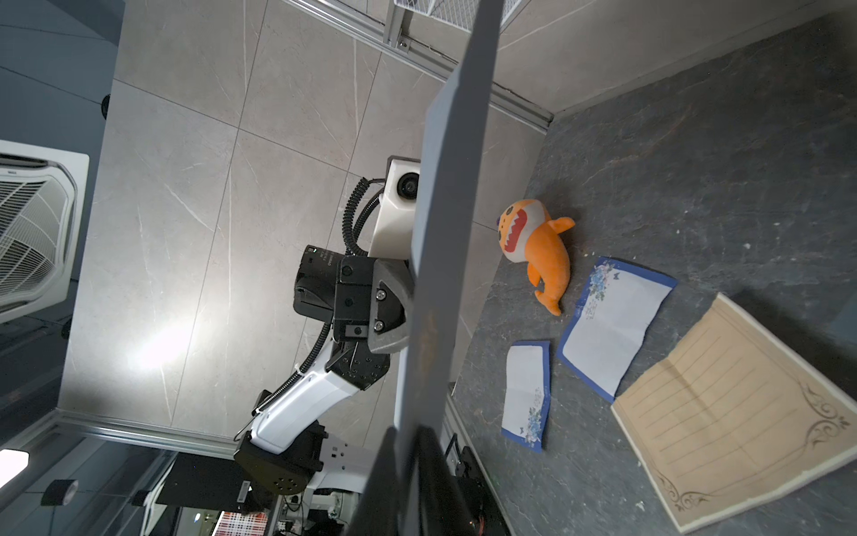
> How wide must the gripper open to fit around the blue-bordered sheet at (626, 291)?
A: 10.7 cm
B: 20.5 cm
A
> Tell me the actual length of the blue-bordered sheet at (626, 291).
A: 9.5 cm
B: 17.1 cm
B
